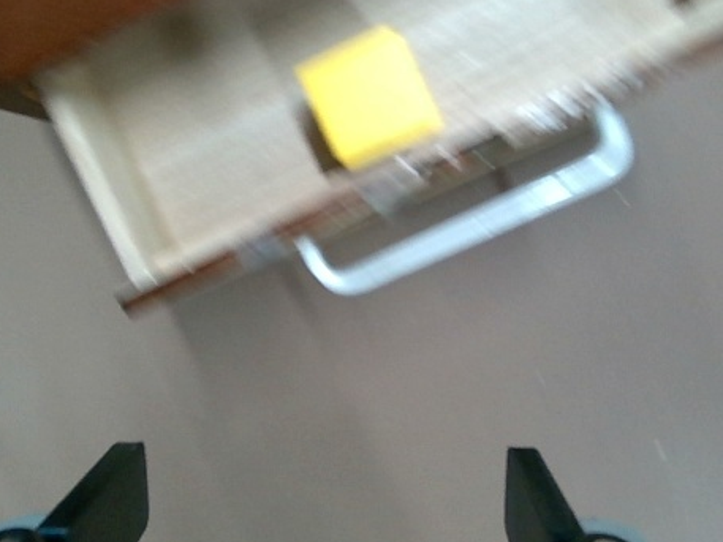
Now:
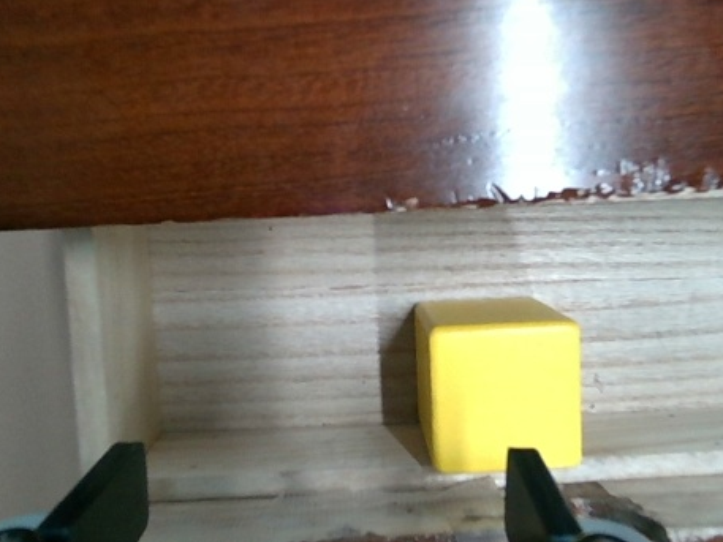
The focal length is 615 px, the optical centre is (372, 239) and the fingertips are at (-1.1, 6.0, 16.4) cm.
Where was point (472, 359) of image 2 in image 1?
[334, 81]
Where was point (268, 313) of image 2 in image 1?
[218, 140]
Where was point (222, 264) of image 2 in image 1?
[170, 115]
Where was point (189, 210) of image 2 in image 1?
[97, 29]
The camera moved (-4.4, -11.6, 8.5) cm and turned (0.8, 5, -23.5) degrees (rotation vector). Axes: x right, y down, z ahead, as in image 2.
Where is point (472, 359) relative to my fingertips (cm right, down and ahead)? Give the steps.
Same point in image 1: (334, 81)
Lens distortion: small
With the camera's turn undone = (334, 81) rotated by (-0.8, -5, 23.5) degrees = (346, 76)
Shift in y = 76 − 359 = -283 px
Pixels from centre = 76 − 239 = -163 px
Depth = (focal length × move down − pixels from centre × move ahead) / shift = (615 × (-11.6) − (-163) × 8.5) / (-283) = (-7134 − (-1385.5)) / (-283) = -5748.5 / (-283) = 20.3 cm
Right of the camera = (x − centre x) × depth / focal length = (472 − 372) × 20.3 / 615 = 3.3 cm
Down from the camera = (y − centre y) × depth / focal length = (359 − 239) × 20.3 / 615 = 4.0 cm
Offset = (right, down, depth) − fingertips = (3.3, 4.0, 20.3) − (-1.1, 6.0, 16.4) = (4.4, -2.0, 3.9) cm
Between the fingers? no
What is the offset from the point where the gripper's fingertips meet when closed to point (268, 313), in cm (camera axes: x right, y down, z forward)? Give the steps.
Same point in image 1: (218, 140)
Lens distortion: small
With the camera's turn undone = (218, 140) rotated by (-0.8, -5, 23.5) degrees = (214, 81)
Shift in y = 81 − 313 = -232 px
Pixels from centre = 81 − 239 = -158 px
Depth = (focal length × move down − pixels from centre × move ahead) / shift = (615 × (-11.6) − (-158) × 8.5) / (-232) = (-7134 − (-1343)) / (-232) = -5791 / (-232) = 25.0 cm
Right of the camera = (x − centre x) × depth / focal length = (268 − 372) × 25.0 / 615 = -4.2 cm
Down from the camera = (y − centre y) × depth / focal length = (313 − 239) × 25.0 / 615 = 3.0 cm
Offset = (right, down, depth) − fingertips = (-4.2, 3.0, 25.0) − (-1.1, 6.0, 16.4) = (-3.1, -3.0, 8.6) cm
Between the fingers? no
